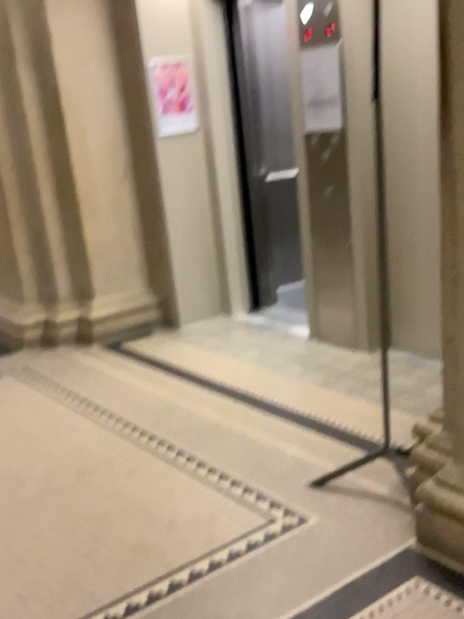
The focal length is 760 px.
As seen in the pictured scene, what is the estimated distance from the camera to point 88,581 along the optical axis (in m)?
2.39

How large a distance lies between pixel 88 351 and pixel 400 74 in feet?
7.82

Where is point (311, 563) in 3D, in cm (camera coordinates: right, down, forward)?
(25, 80, 238)

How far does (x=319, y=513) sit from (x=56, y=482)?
109 centimetres

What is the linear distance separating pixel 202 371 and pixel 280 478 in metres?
1.27

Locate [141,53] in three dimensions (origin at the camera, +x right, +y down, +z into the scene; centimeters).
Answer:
(-58, -164, 491)

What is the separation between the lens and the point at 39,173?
4947mm

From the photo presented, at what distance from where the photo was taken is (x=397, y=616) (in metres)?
2.12

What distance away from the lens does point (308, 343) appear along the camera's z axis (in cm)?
438

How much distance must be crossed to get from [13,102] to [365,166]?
238 cm

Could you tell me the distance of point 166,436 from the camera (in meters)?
3.37

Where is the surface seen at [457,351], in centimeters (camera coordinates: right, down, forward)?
(74, 14, 250)

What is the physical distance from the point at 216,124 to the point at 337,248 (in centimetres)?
124

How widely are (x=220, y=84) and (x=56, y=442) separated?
2.70 meters

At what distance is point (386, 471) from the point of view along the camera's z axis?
9.44 ft

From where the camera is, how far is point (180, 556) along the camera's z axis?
2473 mm

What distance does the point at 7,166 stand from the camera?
4998 mm

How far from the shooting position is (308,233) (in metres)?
4.55
